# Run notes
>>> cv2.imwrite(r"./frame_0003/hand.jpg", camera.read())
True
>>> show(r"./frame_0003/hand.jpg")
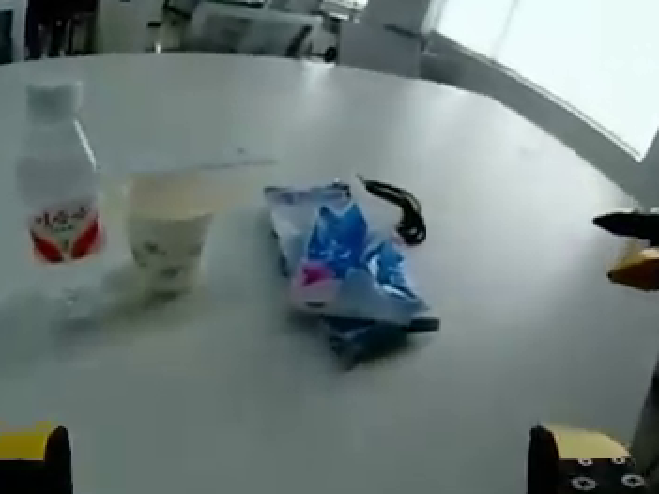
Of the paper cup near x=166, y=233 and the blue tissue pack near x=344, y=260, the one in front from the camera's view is the paper cup.
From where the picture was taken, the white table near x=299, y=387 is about 28 cm away.
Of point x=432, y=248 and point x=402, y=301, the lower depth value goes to point x=402, y=301.
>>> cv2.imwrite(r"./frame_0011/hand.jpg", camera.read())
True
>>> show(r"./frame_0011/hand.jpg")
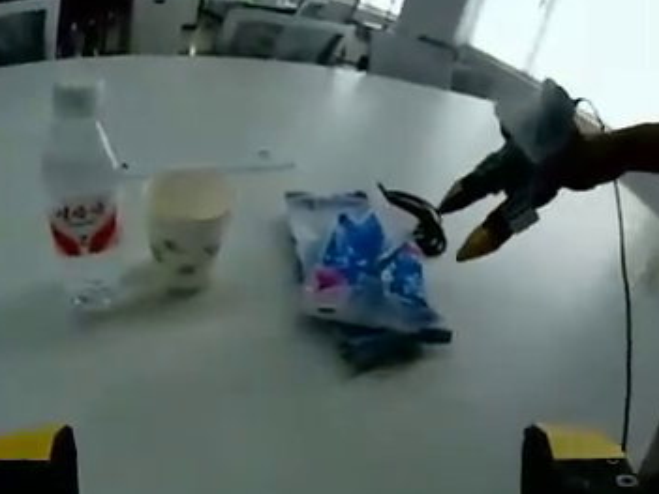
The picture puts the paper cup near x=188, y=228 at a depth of 29 cm.
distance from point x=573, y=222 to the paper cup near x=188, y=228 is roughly 63 cm
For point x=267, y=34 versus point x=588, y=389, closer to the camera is point x=588, y=389.
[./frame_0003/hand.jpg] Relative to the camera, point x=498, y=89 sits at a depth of 244 cm.
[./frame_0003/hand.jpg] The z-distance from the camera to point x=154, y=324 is 29 cm.
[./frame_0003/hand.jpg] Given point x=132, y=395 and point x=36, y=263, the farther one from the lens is point x=36, y=263.
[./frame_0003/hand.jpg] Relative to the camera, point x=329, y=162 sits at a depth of 54 cm.
